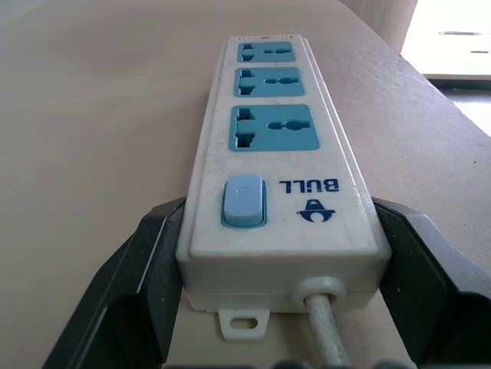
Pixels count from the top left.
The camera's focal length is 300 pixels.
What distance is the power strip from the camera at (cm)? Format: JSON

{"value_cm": 11.0}

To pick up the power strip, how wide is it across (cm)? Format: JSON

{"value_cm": 5.9}

